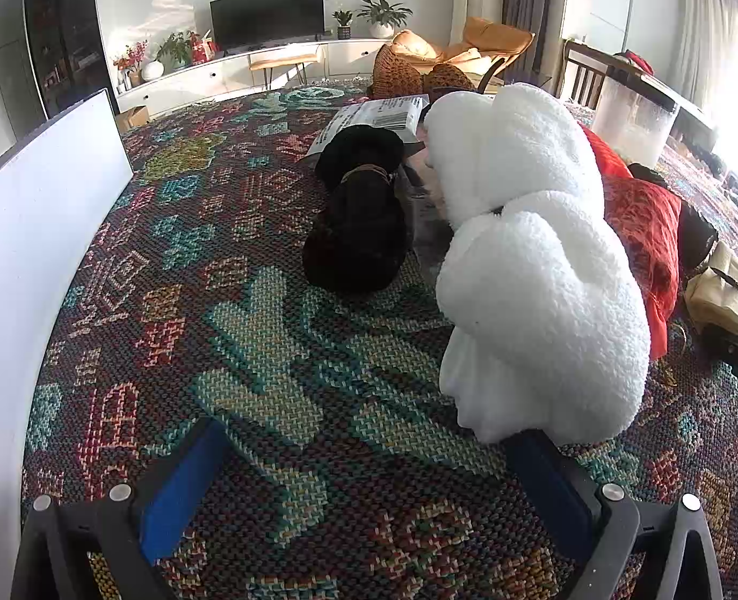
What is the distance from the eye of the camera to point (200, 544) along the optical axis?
78 mm

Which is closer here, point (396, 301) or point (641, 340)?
point (641, 340)

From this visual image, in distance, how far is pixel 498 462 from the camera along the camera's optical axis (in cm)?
10.1

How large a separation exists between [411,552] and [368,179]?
0.150 m

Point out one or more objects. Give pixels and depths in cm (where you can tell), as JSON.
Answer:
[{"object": "printed packet", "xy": [375, 117], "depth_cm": 22.1}, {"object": "patterned cloth", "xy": [263, 364], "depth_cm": 12.5}, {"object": "white board", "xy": [11, 279]}, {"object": "red mesh bag", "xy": [644, 235]}, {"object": "black rolled fabric", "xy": [360, 215], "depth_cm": 13.3}]

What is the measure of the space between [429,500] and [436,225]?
13.2 cm

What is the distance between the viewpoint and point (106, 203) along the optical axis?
8.09 inches

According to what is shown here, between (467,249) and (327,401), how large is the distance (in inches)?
2.89

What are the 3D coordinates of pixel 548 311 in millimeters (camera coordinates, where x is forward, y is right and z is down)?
(66, 40, 2)

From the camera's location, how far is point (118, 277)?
159 mm

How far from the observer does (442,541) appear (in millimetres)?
84

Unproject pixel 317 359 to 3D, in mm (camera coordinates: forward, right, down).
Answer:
(128, -20, 23)

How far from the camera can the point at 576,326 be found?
2.58 inches

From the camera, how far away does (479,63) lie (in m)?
1.396

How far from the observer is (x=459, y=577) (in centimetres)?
7.5

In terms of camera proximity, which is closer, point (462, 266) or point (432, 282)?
point (462, 266)

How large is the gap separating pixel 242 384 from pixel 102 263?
0.497 ft

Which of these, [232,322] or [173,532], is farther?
[232,322]
